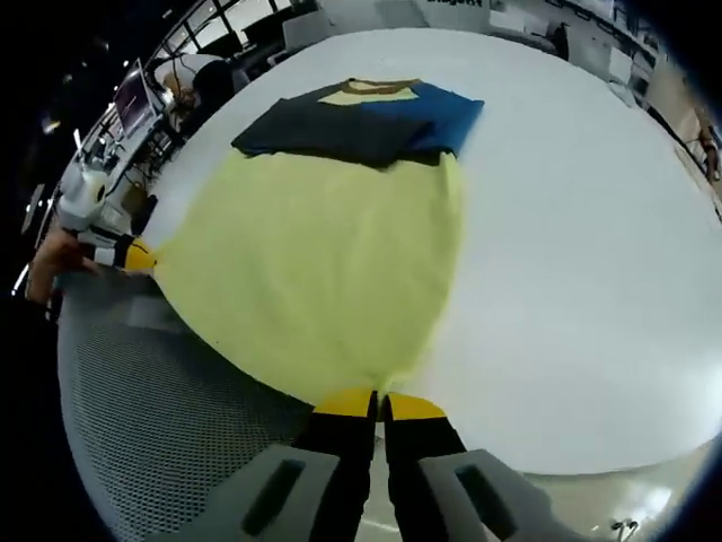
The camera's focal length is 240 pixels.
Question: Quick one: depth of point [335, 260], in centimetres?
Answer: Roughly 18.2cm.

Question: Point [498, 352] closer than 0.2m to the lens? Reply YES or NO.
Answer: YES.

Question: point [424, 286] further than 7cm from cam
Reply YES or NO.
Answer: YES.

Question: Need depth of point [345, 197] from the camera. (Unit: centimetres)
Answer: Roughly 20.4cm.

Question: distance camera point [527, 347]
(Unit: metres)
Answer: Roughly 0.135m.

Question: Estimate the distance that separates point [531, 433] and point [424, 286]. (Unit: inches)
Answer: Roughly 5.3in.

